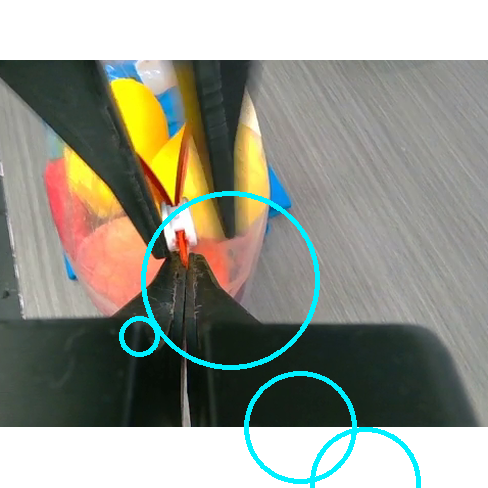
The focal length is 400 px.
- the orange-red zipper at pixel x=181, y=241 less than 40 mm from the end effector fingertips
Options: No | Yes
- Yes
